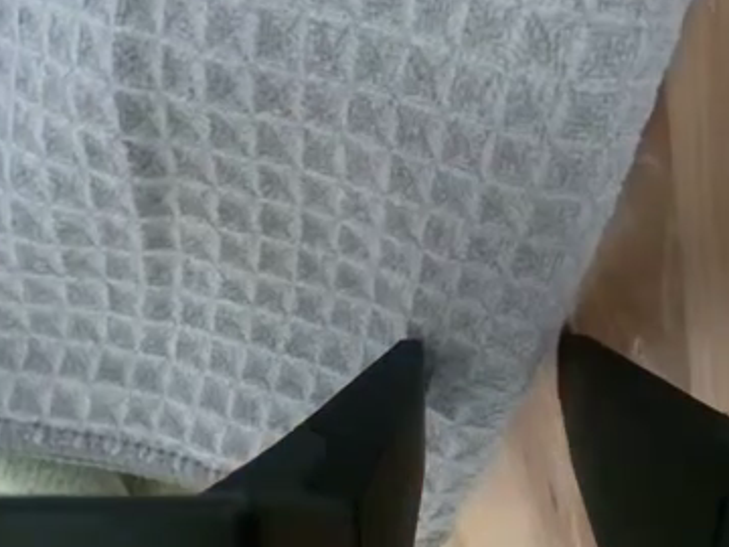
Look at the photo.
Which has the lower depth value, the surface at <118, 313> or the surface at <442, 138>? The surface at <442, 138>
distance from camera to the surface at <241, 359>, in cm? 12.2 cm
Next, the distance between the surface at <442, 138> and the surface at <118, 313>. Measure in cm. 7.0 cm
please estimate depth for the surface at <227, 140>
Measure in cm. 10.1 cm
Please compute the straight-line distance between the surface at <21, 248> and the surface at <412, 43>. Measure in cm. 7.8 cm
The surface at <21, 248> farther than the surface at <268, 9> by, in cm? 3.0 cm
